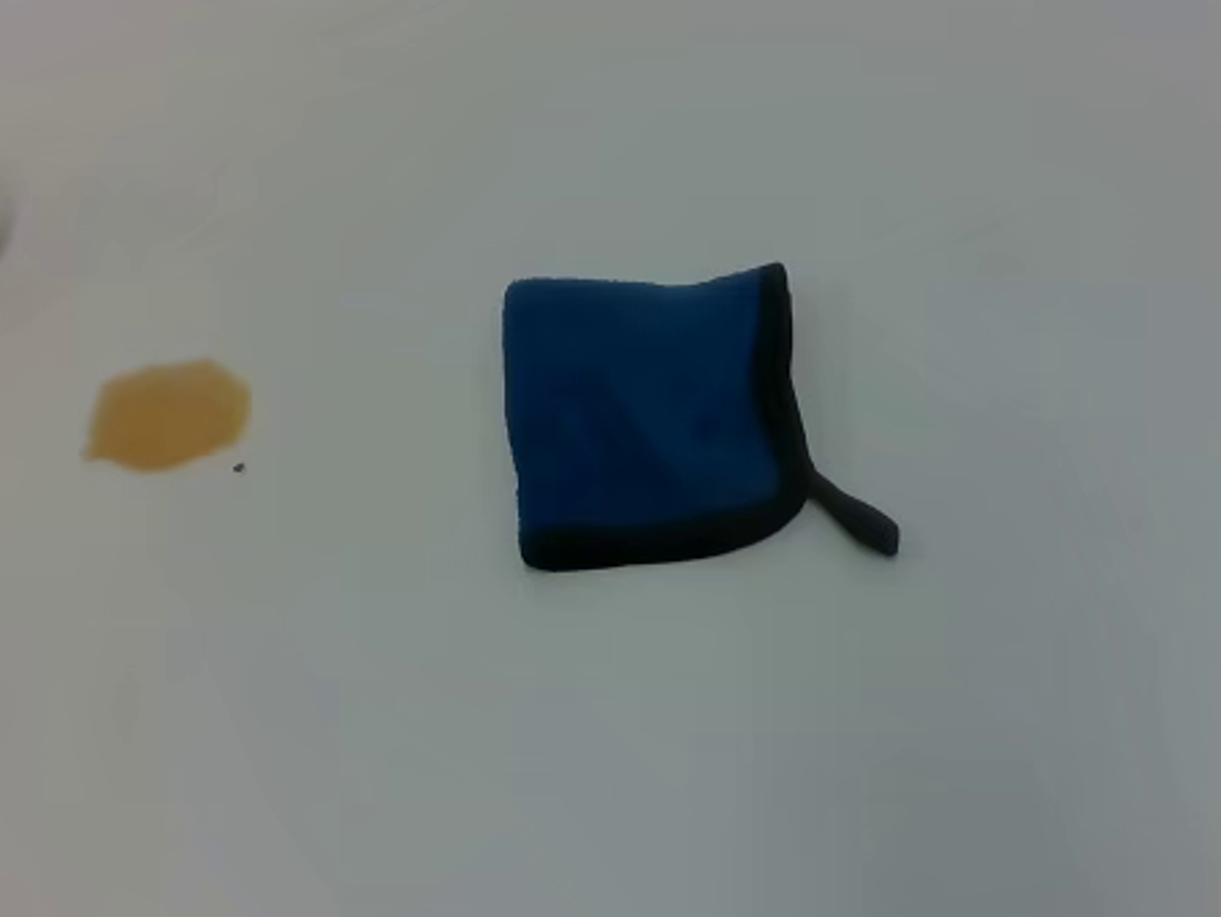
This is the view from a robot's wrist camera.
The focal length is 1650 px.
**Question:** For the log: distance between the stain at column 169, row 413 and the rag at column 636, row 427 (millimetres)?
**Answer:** 175 mm

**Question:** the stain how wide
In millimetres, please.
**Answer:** 57 mm

